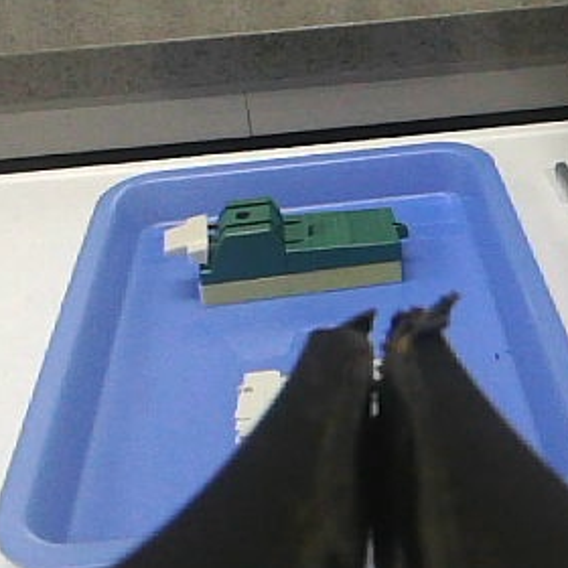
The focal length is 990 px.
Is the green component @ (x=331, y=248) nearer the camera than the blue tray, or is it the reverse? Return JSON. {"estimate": "blue tray"}
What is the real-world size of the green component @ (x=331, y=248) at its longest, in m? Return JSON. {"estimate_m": 0.118}
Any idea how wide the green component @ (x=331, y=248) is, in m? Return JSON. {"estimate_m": 0.047}
